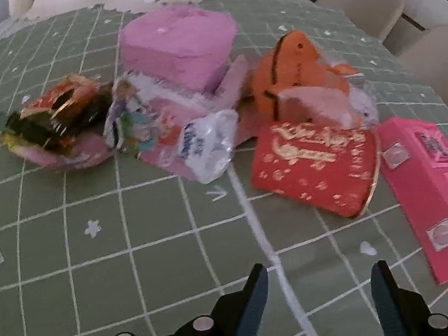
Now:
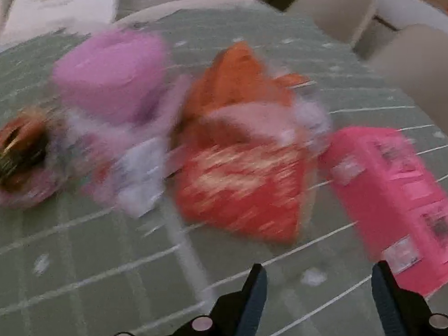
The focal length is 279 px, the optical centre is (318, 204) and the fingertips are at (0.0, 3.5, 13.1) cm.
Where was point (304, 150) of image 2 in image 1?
[367, 133]
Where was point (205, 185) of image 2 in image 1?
[280, 156]
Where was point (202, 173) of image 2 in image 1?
[276, 145]
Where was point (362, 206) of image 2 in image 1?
[408, 190]
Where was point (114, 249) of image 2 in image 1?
[178, 214]
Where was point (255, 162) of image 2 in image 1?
[326, 140]
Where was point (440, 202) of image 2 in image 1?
out of view
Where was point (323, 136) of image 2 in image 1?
[373, 124]
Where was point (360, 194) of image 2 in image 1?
[406, 179]
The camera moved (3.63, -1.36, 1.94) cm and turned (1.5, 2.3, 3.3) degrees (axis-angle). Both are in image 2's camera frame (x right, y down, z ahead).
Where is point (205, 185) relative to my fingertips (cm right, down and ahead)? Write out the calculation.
Same point in image 1: (280, 156)
Lens distortion: too large to triangulate
Depth: about 16.0 cm
Right of the camera: about -6.8 cm
Down from the camera: about -1.2 cm
From the fingertips = (right, down, depth) - fingertips = (-6.8, -1.2, 16.0) - (0.0, 3.5, 13.1) = (-6.8, -4.7, 2.9) cm
If I closed now, would that point be between the fingertips? no
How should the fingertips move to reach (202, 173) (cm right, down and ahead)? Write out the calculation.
Same point in image 1: (276, 145)
Lens distortion: too large to triangulate
Depth: about 16.0 cm
Right of the camera: about -7.1 cm
Down from the camera: about -1.9 cm
From the fingertips = (right, down, depth) - fingertips = (-7.1, -1.9, 16.0) - (0.0, 3.5, 13.1) = (-7.1, -5.4, 2.9) cm
If I closed now, would that point be between the fingertips? no
